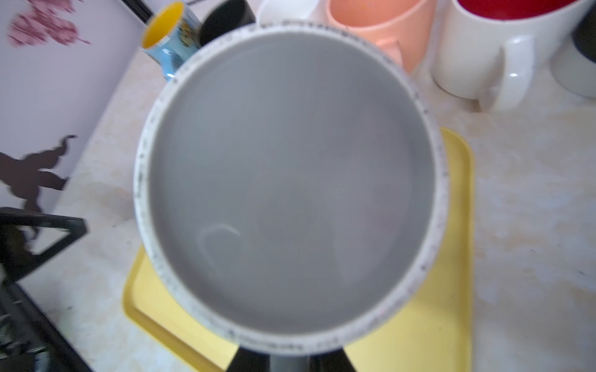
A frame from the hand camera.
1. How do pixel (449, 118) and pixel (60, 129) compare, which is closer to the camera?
pixel (449, 118)
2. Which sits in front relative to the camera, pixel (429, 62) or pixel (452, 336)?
pixel (452, 336)
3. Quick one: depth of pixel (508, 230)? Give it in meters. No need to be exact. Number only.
0.16
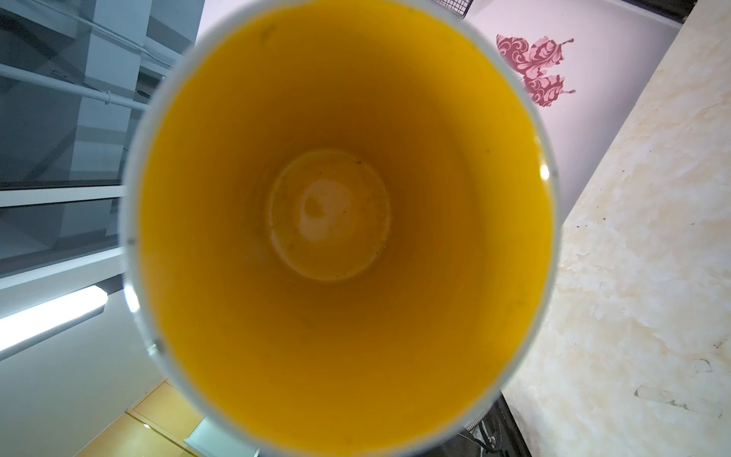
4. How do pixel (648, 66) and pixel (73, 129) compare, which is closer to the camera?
pixel (648, 66)
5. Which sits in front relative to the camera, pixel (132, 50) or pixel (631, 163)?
pixel (631, 163)
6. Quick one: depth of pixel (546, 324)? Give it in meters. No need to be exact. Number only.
0.44
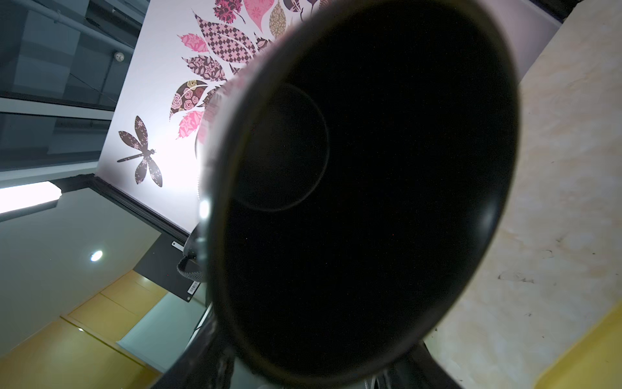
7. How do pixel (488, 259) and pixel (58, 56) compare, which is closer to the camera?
pixel (488, 259)
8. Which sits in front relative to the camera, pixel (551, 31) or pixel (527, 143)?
pixel (527, 143)
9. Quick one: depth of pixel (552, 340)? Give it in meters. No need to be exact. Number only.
0.25
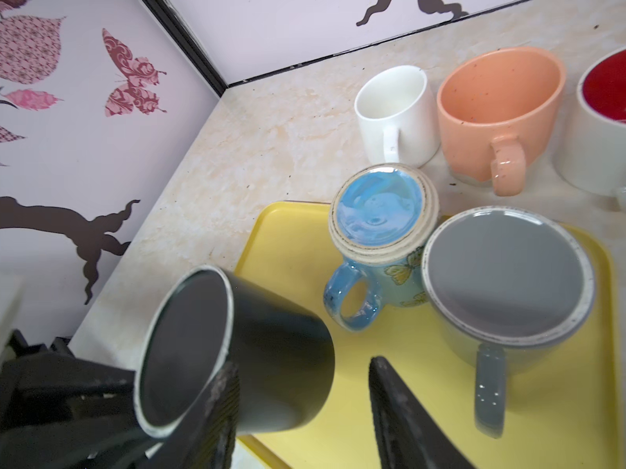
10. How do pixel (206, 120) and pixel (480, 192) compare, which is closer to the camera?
pixel (480, 192)
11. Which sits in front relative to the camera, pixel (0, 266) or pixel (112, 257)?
pixel (0, 266)
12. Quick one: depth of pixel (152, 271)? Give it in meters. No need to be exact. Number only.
0.51
